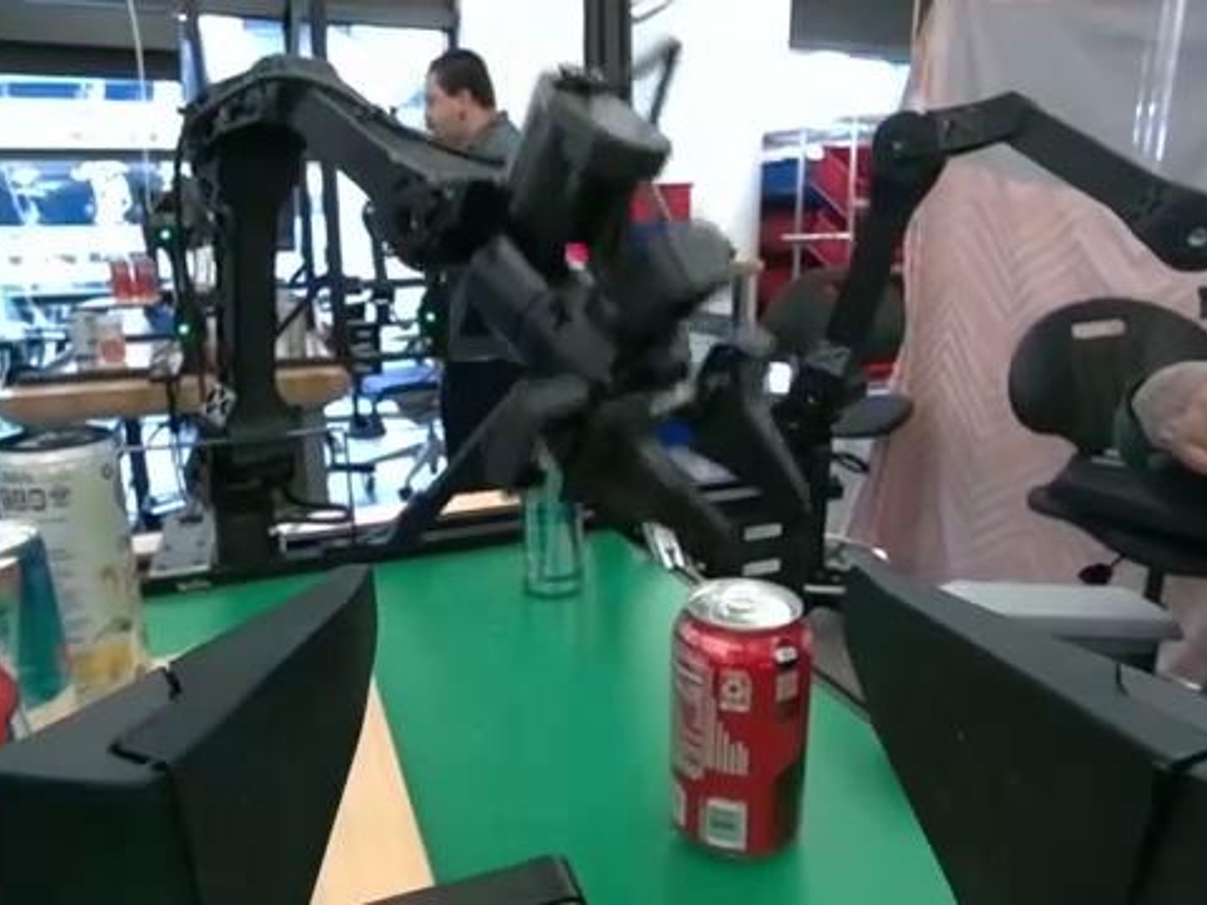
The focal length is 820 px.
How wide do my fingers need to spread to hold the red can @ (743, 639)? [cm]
6.4 centimetres
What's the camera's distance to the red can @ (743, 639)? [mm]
372 millimetres
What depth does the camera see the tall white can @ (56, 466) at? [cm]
39.6 centimetres
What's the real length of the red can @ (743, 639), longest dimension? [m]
0.134 metres
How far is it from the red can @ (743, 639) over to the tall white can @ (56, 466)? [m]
0.340 metres
